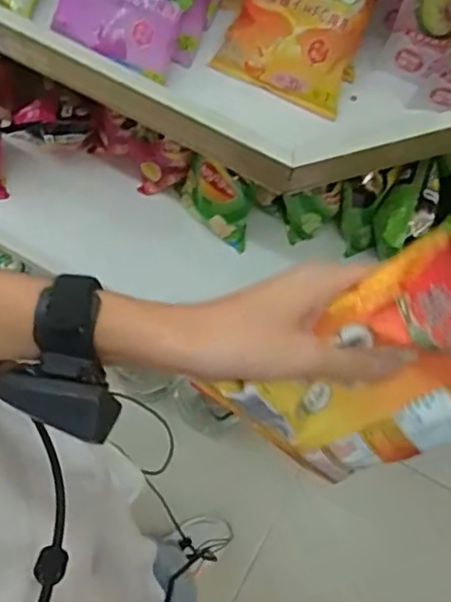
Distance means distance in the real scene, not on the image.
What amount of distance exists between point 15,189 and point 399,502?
116.5 centimetres

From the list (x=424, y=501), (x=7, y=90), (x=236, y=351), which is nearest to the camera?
(x=236, y=351)

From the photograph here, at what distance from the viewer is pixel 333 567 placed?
1.606 metres

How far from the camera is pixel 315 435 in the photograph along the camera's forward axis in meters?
0.431

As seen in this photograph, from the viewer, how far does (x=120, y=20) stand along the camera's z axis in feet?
2.407

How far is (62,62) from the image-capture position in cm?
75.5

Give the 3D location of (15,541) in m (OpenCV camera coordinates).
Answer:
(-0.119, 0.136, 0.355)

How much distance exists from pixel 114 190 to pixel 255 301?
86.0 centimetres

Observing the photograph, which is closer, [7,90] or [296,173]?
[296,173]

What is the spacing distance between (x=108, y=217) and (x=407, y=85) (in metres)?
0.597

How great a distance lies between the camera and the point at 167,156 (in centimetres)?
108.1

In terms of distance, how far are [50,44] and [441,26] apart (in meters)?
0.432

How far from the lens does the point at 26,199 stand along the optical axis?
3.971ft

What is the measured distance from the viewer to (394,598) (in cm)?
147.5

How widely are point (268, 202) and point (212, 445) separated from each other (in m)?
0.789

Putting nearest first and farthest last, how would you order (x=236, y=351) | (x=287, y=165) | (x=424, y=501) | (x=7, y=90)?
(x=236, y=351) → (x=287, y=165) → (x=7, y=90) → (x=424, y=501)

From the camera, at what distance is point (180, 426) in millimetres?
1682

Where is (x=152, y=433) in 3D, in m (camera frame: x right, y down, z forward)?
(-0.154, 0.276, 1.333)

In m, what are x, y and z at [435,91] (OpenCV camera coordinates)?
(0.235, -0.236, 0.754)

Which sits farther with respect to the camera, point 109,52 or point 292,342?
point 109,52

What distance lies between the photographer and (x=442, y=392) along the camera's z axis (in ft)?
1.343

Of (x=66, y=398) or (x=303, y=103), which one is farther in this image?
(x=303, y=103)

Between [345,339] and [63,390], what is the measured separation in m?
0.166
